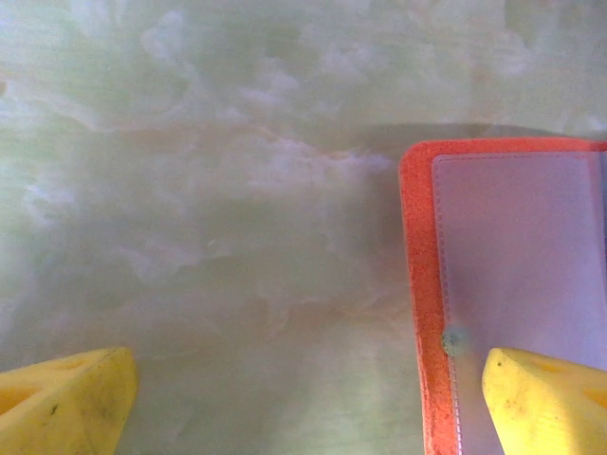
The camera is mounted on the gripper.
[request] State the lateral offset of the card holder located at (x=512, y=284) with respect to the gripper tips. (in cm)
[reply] Roughly 6.2 cm right.
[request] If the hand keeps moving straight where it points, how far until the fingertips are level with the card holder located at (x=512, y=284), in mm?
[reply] Approx. 21 mm.
